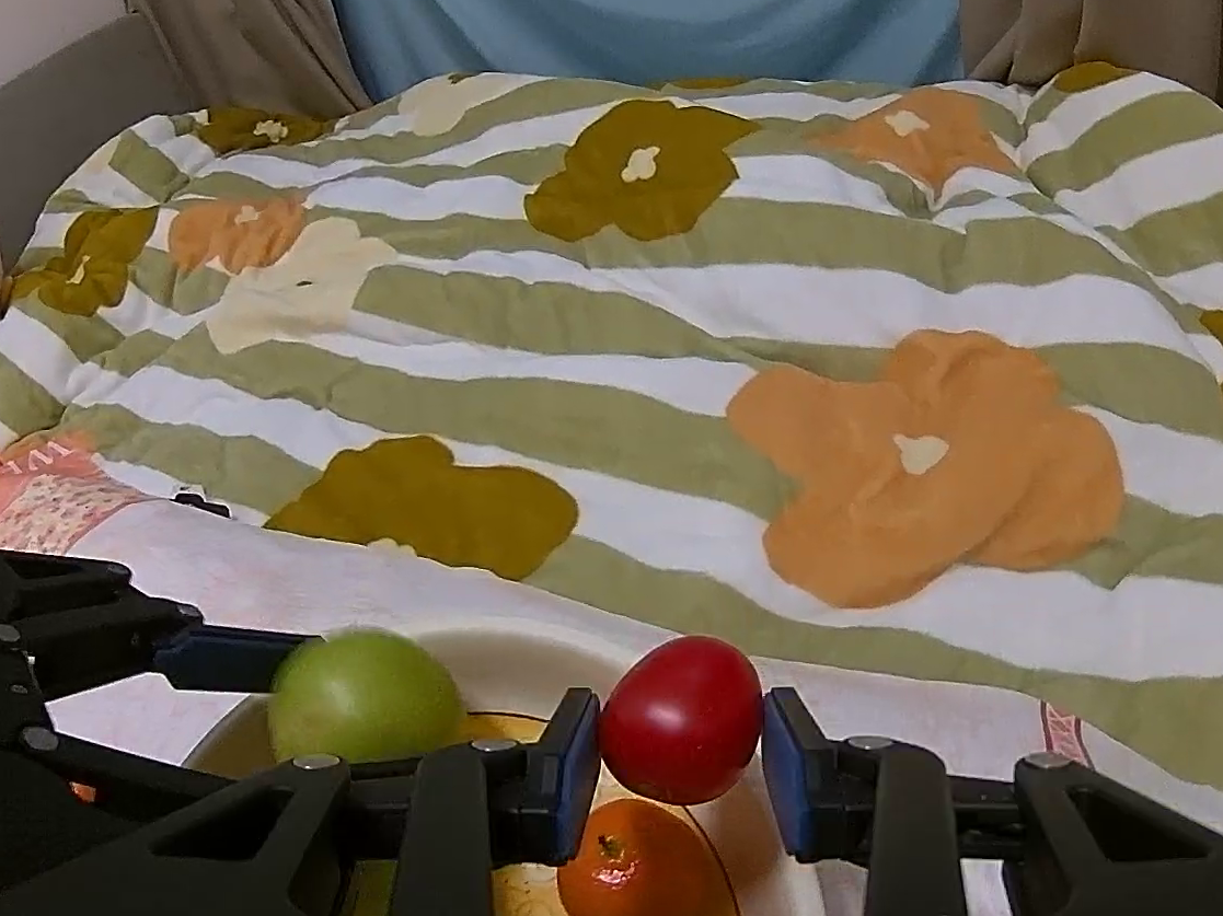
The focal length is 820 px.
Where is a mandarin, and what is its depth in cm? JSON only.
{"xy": [636, 866], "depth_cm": 17.6}
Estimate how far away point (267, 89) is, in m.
1.293
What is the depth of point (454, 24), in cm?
127.4
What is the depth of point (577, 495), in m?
0.558
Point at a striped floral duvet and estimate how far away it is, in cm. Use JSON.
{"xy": [773, 302], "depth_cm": 64.5}
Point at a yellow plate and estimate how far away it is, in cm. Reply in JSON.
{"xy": [517, 897], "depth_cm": 20.2}
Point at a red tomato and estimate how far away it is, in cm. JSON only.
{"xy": [682, 734], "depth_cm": 13.7}
